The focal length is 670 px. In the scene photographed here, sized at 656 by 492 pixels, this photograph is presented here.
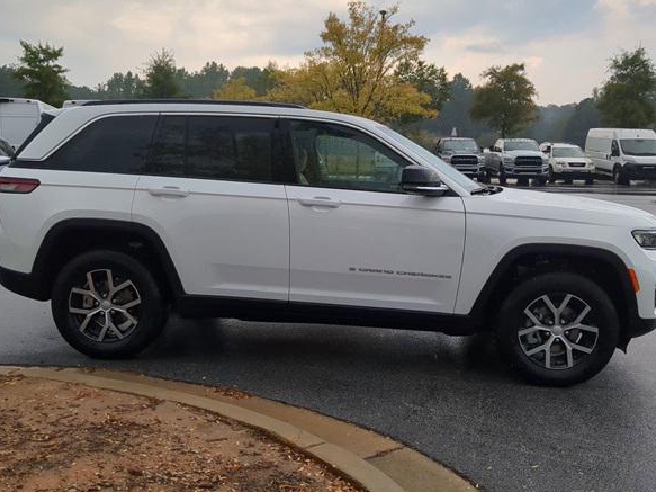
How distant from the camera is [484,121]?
182 ft

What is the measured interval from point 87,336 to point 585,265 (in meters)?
3.80

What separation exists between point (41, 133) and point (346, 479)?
3689 mm

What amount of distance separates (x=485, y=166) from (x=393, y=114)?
799cm

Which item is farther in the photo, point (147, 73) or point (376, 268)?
point (147, 73)

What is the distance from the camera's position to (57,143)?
17.2 feet

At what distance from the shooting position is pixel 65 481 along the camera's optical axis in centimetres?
313

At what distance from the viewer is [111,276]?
16.9 ft

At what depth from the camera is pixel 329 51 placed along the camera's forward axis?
26.9 metres

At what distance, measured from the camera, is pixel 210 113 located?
5.21 meters

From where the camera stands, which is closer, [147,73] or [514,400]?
[514,400]

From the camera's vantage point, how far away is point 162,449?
11.5 feet

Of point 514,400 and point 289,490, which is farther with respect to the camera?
point 514,400

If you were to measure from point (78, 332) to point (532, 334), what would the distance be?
11.3ft

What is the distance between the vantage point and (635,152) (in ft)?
103

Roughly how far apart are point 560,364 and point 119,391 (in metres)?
3.12

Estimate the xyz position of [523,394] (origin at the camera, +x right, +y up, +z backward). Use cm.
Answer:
(139, -106, -478)

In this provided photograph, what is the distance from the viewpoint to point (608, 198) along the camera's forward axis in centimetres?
2226

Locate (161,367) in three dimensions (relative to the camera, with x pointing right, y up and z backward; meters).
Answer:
(-1.28, -0.94, -5.18)

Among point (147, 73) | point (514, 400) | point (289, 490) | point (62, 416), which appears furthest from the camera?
point (147, 73)

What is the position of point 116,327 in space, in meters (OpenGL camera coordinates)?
(-1.64, -0.63, -5.21)

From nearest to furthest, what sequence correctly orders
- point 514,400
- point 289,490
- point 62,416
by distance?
point 289,490 → point 62,416 → point 514,400

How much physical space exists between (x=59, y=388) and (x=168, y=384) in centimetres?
73
